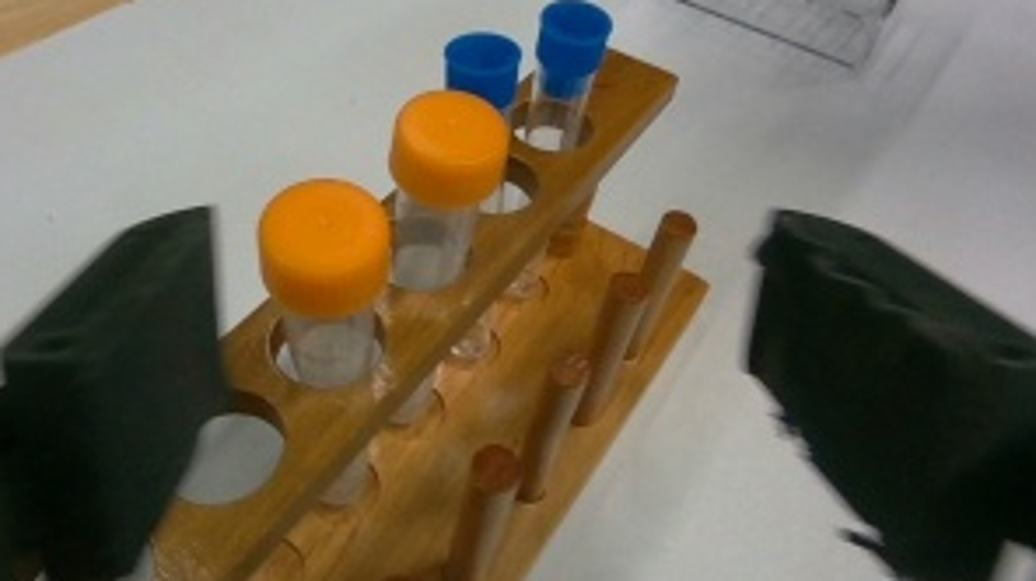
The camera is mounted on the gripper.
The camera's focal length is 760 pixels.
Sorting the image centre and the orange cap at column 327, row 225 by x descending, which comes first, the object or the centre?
the centre
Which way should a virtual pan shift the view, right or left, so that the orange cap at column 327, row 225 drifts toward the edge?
right
